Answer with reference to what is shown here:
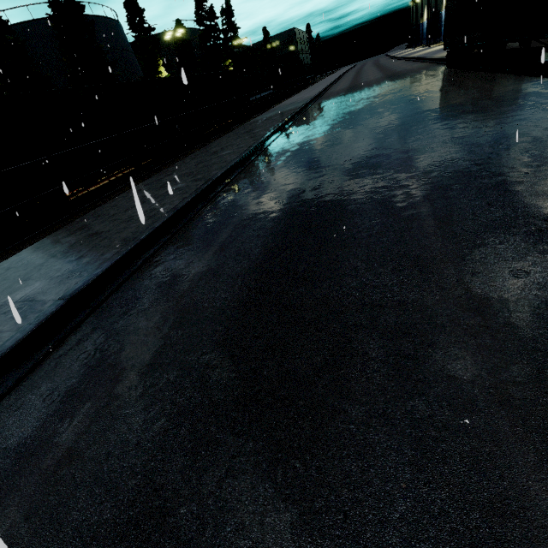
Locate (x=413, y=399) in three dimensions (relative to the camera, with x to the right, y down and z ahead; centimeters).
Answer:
(110, 98, 215)

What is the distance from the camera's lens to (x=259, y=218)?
6.08m

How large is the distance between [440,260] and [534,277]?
2.83 feet

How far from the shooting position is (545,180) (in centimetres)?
418

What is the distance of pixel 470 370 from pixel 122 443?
3099 mm

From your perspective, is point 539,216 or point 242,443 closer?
point 242,443

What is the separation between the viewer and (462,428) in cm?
191

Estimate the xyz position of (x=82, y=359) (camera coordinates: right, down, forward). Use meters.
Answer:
(-2.59, 1.15, 3.71)

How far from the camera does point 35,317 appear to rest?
4465mm

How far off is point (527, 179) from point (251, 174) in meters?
7.44

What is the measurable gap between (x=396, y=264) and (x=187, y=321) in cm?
288

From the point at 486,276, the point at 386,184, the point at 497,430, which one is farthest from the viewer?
the point at 386,184

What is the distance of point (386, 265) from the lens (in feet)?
11.7

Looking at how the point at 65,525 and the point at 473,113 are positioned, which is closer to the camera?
the point at 65,525

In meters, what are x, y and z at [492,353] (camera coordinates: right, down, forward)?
(1.82, 0.66, 2.28)

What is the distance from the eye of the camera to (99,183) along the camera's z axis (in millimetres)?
17547

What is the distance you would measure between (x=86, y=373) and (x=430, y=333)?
4.00m

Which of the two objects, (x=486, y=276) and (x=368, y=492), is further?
(x=486, y=276)

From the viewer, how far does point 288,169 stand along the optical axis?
8.73m

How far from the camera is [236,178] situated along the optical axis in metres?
9.72

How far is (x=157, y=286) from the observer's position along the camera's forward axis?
4.81m

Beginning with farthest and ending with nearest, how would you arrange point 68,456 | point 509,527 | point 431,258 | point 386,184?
1. point 386,184
2. point 431,258
3. point 68,456
4. point 509,527

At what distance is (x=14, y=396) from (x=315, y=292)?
4.04 metres
